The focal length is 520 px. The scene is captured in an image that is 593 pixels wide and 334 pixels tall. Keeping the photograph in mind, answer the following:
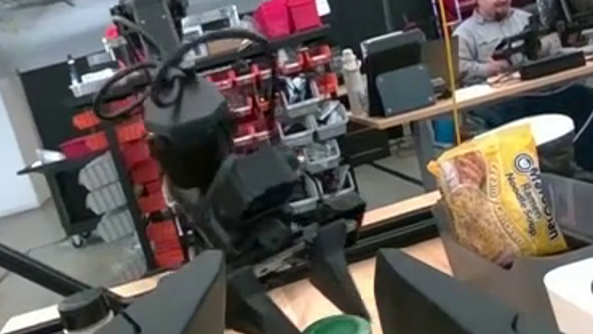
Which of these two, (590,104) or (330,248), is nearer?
(330,248)

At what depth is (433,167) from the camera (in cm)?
56.4

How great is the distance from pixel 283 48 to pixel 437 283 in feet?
7.28

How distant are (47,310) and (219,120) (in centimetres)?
55.5

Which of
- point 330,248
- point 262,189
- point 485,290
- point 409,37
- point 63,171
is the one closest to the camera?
point 262,189

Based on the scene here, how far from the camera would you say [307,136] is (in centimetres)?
226.2

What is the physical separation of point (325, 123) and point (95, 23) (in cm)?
361.8

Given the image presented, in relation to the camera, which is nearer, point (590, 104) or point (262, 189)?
point (262, 189)

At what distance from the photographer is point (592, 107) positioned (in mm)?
2661

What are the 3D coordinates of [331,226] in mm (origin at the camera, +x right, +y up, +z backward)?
(26, -45, -398)

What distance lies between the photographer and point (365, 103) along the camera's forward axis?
2448 mm

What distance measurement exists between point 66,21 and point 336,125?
12.424ft

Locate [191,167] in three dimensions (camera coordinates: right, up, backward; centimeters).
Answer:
(-8.3, 0.0, -40.0)

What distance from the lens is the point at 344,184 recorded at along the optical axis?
232.7cm

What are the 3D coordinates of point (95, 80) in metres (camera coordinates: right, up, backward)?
(-0.991, 0.423, -2.470)

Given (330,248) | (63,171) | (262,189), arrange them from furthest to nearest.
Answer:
(63,171), (330,248), (262,189)

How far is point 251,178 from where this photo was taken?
0.36 metres

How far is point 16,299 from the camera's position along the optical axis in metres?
3.16

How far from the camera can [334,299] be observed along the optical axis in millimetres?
386

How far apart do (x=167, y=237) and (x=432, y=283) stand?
2701mm

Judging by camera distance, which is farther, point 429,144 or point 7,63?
point 7,63

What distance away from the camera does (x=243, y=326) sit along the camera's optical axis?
1.196ft
